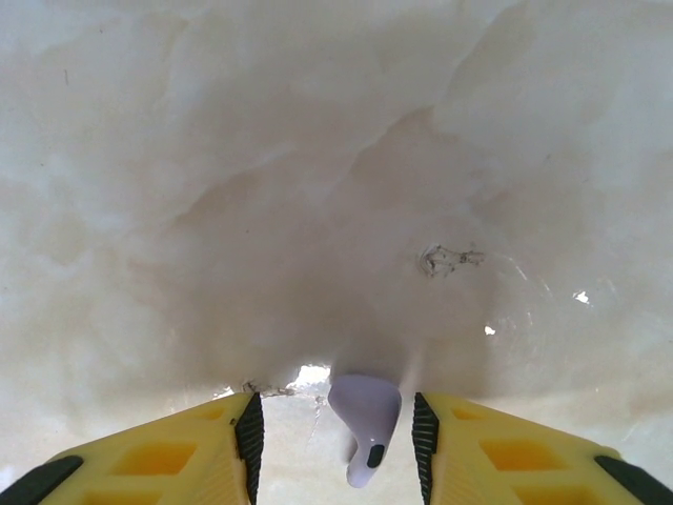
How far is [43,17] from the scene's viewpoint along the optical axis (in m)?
0.077

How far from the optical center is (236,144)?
83 mm

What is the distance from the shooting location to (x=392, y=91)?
0.259 ft

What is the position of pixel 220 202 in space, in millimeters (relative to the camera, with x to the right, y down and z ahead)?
(-24, -11, 87)

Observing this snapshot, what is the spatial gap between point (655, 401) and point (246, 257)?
4.02 inches

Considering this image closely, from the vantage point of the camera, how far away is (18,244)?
0.091m

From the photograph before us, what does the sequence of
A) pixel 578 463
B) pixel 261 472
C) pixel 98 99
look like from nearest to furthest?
1. pixel 578 463
2. pixel 98 99
3. pixel 261 472

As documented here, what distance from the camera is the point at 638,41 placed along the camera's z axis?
0.246 feet

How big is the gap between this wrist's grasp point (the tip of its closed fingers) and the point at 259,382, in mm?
21

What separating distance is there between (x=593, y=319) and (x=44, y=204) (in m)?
0.123

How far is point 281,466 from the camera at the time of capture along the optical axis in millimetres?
107

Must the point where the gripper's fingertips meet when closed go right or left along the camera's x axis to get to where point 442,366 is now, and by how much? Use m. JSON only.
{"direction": "right", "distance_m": 0.024}

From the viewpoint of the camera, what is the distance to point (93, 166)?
0.085 m

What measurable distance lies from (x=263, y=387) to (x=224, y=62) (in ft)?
0.237

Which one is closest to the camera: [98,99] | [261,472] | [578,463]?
[578,463]

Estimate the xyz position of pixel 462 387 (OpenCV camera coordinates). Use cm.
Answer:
(3.0, 3.1, 9.9)

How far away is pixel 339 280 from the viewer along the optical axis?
9.1cm

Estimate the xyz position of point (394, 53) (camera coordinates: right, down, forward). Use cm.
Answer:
(1.1, -3.8, 7.7)

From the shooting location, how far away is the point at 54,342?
0.099 metres

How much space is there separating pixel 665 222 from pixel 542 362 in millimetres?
39

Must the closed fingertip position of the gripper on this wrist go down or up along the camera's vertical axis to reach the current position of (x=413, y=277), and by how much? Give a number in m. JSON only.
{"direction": "up", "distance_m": 0.031}

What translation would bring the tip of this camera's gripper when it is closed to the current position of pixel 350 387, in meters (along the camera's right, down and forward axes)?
(0.003, -0.005, 0.004)

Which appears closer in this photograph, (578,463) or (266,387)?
(578,463)

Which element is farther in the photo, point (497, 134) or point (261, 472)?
point (261, 472)

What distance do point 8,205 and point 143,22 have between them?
49 mm

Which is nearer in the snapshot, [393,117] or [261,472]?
[393,117]

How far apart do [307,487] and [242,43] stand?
10.7cm
